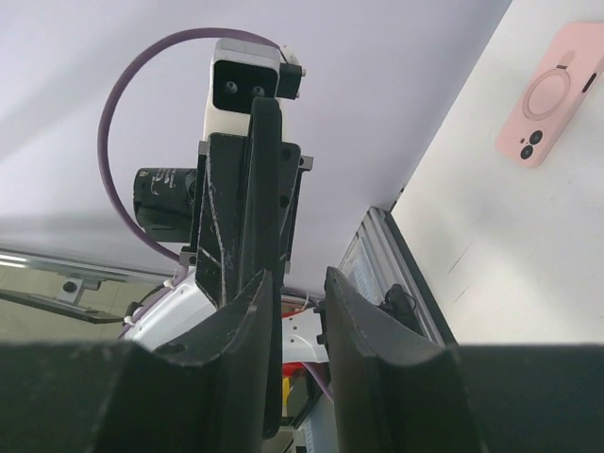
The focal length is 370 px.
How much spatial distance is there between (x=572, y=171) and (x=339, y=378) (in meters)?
0.39

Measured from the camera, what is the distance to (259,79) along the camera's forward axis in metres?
0.23

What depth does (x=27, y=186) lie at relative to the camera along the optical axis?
26.43 inches

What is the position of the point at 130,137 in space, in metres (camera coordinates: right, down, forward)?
(-0.298, -0.163, 0.633)

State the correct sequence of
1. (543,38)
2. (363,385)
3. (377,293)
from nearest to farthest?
1. (363,385)
2. (543,38)
3. (377,293)

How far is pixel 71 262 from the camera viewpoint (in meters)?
0.78

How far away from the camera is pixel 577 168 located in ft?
1.19

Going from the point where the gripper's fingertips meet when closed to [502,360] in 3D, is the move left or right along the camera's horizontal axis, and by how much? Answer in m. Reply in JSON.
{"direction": "right", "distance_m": 0.019}

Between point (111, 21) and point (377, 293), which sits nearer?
point (111, 21)

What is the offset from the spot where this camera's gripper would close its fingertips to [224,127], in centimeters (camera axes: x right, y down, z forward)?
(-5.0, -8.5, 9.2)

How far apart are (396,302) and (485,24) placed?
1.523ft

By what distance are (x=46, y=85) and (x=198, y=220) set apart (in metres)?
0.50

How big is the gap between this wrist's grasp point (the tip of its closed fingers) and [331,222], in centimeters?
66.0

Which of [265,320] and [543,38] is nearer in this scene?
[265,320]

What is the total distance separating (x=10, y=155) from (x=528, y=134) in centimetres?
79.5

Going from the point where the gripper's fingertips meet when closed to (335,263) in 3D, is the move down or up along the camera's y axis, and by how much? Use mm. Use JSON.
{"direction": "down", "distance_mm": 60}

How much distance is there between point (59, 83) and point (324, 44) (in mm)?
417

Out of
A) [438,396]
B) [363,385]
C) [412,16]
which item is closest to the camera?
[438,396]

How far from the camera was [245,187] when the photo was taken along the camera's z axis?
0.705 feet

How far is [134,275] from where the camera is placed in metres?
0.81

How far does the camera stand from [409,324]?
1.827ft

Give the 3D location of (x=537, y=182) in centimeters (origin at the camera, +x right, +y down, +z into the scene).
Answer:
(25.9, -5.4, 40.4)

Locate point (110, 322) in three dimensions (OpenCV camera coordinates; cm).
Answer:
(-38.1, 18.1, 72.5)

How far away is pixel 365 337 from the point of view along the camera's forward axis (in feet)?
0.26

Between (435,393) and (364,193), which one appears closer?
(435,393)

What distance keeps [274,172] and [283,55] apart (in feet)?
0.35

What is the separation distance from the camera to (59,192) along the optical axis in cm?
68.5
